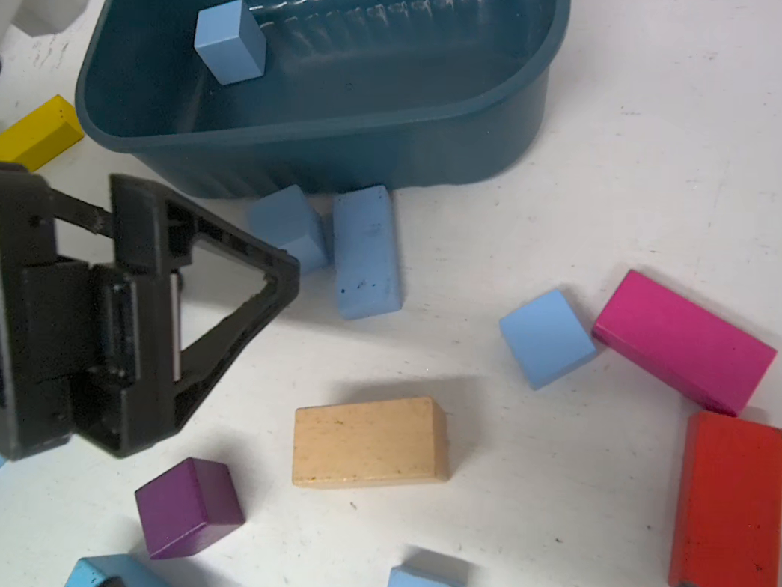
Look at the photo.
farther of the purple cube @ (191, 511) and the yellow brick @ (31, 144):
The yellow brick
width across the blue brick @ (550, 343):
3 cm
